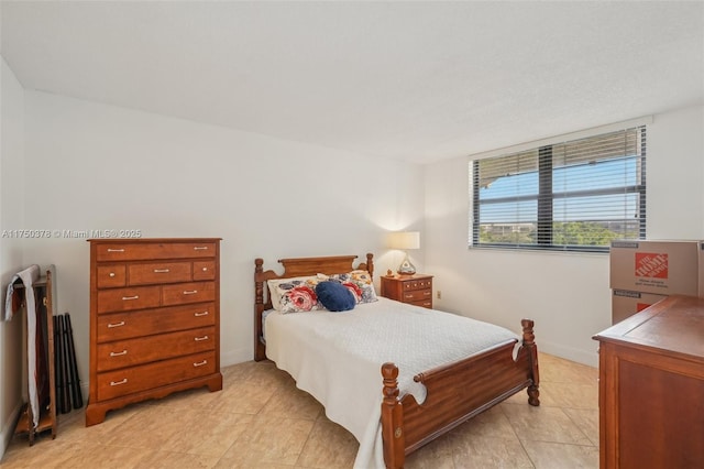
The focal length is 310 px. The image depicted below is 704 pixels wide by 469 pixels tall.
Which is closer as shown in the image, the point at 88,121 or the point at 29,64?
the point at 29,64

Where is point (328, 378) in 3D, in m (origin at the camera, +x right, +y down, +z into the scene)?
(-0.16, 0.97, 2.10)

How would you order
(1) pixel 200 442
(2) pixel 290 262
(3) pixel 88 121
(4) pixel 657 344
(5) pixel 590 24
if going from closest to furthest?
(4) pixel 657 344 → (5) pixel 590 24 → (1) pixel 200 442 → (3) pixel 88 121 → (2) pixel 290 262

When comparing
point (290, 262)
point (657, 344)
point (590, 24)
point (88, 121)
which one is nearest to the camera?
point (657, 344)

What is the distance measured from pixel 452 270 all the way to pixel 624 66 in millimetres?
2966

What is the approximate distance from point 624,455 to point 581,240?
8.31ft

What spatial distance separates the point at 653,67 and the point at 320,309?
3098 mm

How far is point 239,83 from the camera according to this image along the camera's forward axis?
7.37 ft

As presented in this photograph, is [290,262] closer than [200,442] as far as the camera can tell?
No

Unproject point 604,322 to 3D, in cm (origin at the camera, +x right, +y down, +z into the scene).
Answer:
(251, 87, 311)

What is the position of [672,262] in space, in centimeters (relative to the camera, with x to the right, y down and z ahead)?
(232, 20, 226)

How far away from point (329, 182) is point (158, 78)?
206 cm

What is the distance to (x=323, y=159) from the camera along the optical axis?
3838 mm

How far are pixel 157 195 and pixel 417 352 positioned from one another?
2582 mm

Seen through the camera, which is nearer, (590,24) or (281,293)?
(590,24)

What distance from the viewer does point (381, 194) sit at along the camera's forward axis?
441cm

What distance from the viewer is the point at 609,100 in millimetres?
2533

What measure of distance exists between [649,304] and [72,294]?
4.51m

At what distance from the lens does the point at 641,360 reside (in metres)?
1.26

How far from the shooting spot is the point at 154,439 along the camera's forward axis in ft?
6.65

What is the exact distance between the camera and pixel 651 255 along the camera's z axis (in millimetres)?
2357

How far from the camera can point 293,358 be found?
2.57 m

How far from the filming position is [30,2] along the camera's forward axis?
148 cm
